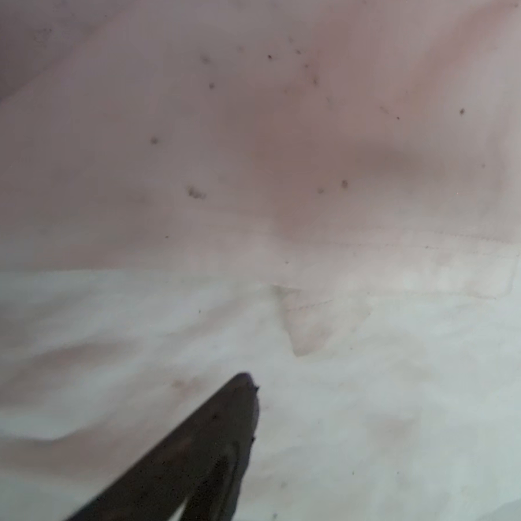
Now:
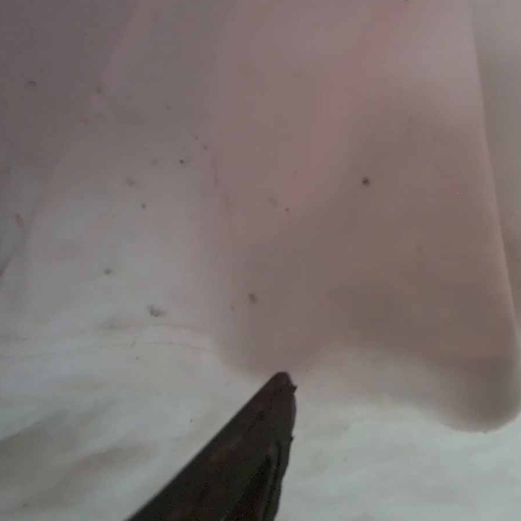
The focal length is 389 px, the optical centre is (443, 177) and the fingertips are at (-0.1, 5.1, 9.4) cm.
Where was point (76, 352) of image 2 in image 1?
[80, 223]
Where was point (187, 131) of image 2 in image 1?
[283, 33]
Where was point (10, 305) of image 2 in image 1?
out of view
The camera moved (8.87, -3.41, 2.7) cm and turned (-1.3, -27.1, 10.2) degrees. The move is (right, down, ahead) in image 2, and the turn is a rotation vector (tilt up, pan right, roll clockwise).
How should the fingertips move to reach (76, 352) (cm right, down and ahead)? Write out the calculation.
In image 1: (80, 223)
Lens distortion: small
Without the rotation = (80, 223) rotated by (1.3, 27.1, -10.2) degrees = (341, 239)
Shift in x = 341 - 76 = 265 px
Pixels from centre = 341 - 443 = -102 px
Depth = (focal length * move right - pixels from centre * move ahead) / shift = (389 * 8.87 - (-102) * 2.7) / 265 = (3450.43 - (-275.4)) / 265 = 3725.83 / 265 = 14.1 cm
Right of the camera ~ -13.4 cm
Down from the camera ~ 5.9 cm
From the fingertips = (right, down, depth) - fingertips = (-13.4, 5.9, 14.1) - (-0.1, 5.1, 9.4) = (-13.3, 0.8, 4.7) cm
Between the fingers? no
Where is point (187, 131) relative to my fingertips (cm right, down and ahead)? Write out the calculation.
In image 1: (283, 33)
Lens distortion: small
Without the rotation = (283, 33) rotated by (1.3, 27.1, -10.2) degrees = (452, 48)
Shift in x = 452 - 187 = 265 px
Pixels from centre = 452 - 443 = 9 px
Depth = (focal length * move right - pixels from centre * move ahead) / shift = (389 * 8.87 - 9 * 2.7) / 265 = (3450.43 - 24.3) / 265 = 3426.13 / 265 = 12.9 cm
Right of the camera = (x - centre x) * depth / focal length = (187 - 443) * 12.9 / 389 = -8.5 cm
Down from the camera = (y - centre y) * depth / focal length = (131 - 177) * 12.9 / 389 = -1.5 cm
From the fingertips = (right, down, depth) - fingertips = (-8.5, -1.5, 12.9) - (-0.1, 5.1, 9.4) = (-8.4, -6.6, 3.5) cm
Between the fingers? no
